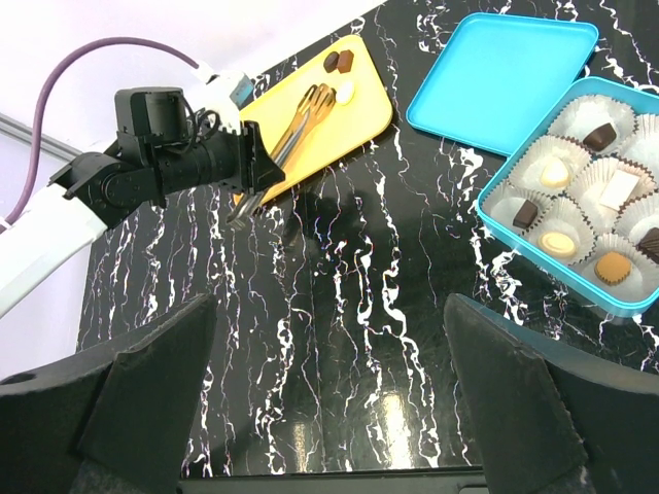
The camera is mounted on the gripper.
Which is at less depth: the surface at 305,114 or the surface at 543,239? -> The surface at 543,239
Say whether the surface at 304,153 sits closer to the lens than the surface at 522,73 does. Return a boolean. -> False
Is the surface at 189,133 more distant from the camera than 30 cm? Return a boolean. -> True
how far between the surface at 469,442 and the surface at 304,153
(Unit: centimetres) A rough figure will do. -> 48 cm
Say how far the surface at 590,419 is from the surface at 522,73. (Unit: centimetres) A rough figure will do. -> 56 cm
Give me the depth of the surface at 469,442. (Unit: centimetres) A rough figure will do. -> 42 cm
